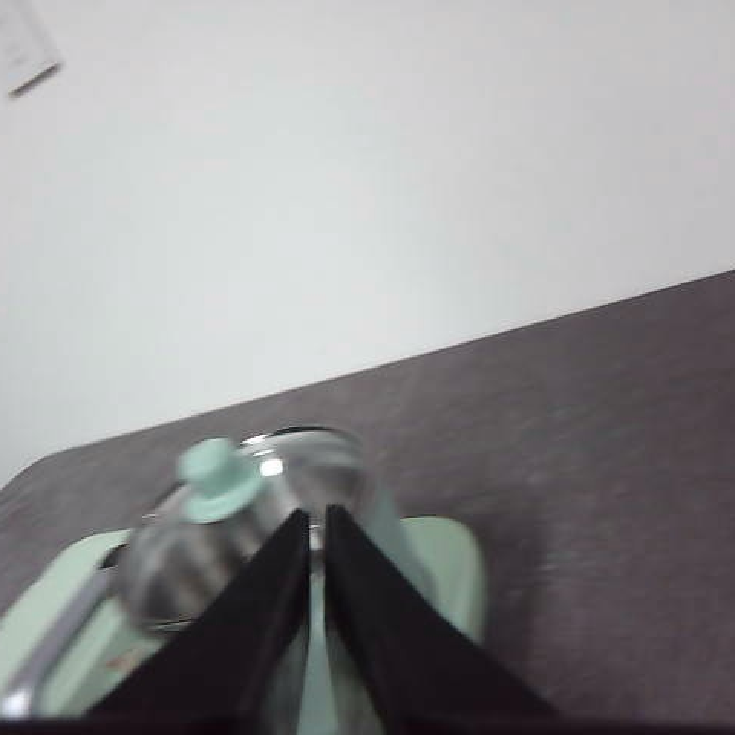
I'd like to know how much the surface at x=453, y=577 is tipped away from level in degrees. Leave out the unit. 9
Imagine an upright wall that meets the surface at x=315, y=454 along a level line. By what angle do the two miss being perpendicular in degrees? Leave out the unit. 35
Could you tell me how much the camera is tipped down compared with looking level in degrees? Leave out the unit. 22
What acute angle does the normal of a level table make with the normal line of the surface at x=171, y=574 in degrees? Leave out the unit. 23
